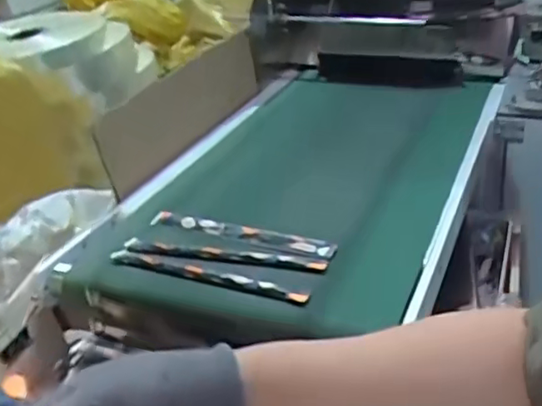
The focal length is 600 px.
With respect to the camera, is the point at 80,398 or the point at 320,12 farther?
the point at 320,12

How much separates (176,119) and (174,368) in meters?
0.93

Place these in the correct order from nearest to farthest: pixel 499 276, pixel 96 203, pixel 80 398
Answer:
pixel 80 398 → pixel 499 276 → pixel 96 203

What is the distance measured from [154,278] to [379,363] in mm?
363

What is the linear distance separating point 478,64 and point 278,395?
87.3cm

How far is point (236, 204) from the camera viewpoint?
4.450 ft

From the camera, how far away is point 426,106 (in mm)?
1142

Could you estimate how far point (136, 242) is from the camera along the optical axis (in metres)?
0.72

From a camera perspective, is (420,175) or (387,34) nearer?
(387,34)

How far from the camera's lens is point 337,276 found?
0.63 m

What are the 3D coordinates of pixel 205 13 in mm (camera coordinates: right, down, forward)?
(-252, -736, 2359)

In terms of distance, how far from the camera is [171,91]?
1.13 meters

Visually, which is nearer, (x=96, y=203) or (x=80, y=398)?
(x=80, y=398)

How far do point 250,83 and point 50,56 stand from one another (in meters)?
0.68

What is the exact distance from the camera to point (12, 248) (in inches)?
41.18

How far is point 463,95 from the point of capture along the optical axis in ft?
3.61

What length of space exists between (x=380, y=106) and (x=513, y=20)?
0.942ft

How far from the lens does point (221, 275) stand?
2.091ft

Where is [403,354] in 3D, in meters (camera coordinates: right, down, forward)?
(0.078, 0.090, 0.346)

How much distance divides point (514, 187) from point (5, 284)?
2.711ft

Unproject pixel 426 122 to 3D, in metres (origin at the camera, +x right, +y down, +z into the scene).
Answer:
(0.318, -0.165, 1.193)

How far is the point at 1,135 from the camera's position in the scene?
5.861 feet

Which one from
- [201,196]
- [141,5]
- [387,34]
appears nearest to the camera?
[387,34]
